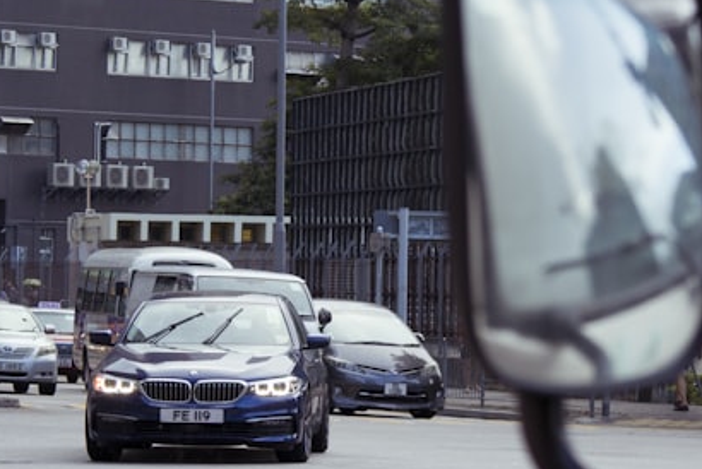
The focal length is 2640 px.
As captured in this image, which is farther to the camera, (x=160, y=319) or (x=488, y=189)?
(x=160, y=319)

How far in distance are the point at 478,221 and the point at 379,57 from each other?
6437cm

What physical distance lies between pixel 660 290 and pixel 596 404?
123 feet

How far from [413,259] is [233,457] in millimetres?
20838

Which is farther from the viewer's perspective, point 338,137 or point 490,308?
point 338,137

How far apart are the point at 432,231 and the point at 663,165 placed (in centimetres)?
4172

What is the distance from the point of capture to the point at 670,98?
1.56 m

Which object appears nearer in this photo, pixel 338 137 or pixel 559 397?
pixel 559 397

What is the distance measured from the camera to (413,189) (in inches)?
1723

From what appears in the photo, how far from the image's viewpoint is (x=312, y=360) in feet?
82.3

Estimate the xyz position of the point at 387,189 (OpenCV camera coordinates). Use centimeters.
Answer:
(62, -77, 4496)

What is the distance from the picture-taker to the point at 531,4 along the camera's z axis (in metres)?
1.54

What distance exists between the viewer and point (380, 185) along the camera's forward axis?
45326 millimetres

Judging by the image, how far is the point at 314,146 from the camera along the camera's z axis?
4902cm

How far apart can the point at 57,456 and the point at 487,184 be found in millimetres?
23392

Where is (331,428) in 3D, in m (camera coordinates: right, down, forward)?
(-0.24, 2.34, 31.75)

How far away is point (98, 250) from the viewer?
57281 millimetres

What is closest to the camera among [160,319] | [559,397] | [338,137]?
[559,397]

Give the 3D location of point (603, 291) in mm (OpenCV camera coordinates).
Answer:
(140, 32, 1476)

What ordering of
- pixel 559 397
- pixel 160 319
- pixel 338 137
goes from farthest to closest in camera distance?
pixel 338 137 > pixel 160 319 > pixel 559 397

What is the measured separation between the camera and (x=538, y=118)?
4.89 feet

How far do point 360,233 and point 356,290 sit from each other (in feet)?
5.13

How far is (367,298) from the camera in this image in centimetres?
4724
